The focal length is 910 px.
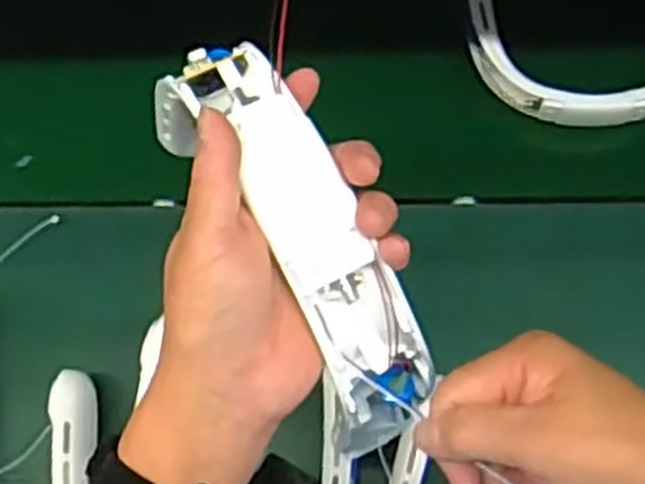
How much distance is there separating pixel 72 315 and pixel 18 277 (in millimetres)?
55

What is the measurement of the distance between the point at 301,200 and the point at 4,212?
521 mm

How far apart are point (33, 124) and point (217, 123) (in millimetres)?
506

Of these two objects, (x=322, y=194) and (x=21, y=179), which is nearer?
(x=322, y=194)

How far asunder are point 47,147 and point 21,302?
0.15m

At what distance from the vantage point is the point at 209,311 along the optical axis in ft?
1.17

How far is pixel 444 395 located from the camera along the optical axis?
37.9 centimetres

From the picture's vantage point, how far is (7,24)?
81.5cm

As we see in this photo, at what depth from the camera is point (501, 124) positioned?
0.91 metres

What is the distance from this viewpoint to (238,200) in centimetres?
37.5

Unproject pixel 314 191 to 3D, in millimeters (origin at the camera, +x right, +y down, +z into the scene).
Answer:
(-3, -21, 387)

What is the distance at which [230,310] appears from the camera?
361 mm

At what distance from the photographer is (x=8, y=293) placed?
762 mm

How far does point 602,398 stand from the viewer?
0.35 meters

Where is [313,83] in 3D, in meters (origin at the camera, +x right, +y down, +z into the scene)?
(-0.004, -0.074, 0.421)

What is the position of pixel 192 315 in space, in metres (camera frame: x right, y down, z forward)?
(-0.052, 0.029, 0.361)

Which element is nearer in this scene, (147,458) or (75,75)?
(147,458)

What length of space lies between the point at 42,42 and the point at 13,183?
0.13 meters

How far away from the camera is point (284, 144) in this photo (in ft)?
1.29

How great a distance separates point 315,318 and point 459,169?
0.60m
